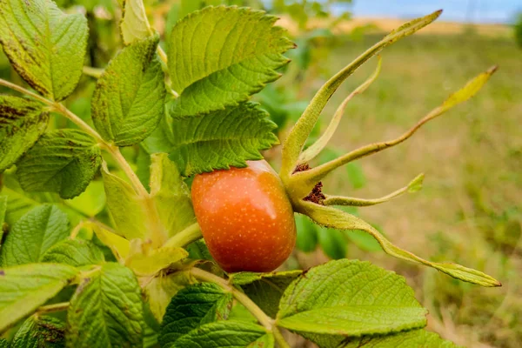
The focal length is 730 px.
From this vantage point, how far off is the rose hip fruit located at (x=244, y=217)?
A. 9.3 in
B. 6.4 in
B
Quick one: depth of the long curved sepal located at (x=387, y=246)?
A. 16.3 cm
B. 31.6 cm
A
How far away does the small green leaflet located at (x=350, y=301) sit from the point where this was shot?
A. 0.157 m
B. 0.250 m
A
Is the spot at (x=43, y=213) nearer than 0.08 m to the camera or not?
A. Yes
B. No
B
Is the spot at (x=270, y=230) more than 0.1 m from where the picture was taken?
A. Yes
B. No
A
